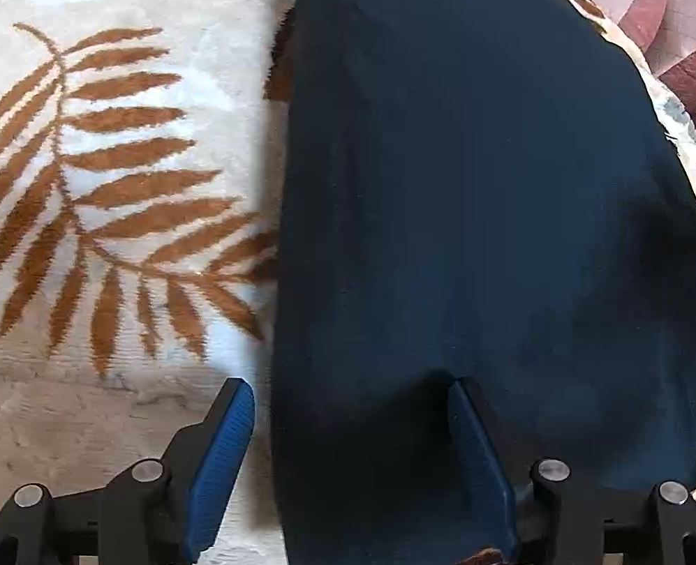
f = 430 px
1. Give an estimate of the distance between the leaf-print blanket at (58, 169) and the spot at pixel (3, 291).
2.0 in
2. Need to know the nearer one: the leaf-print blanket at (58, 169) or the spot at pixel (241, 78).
The leaf-print blanket at (58, 169)
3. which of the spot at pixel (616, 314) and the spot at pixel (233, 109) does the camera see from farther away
The spot at pixel (233, 109)
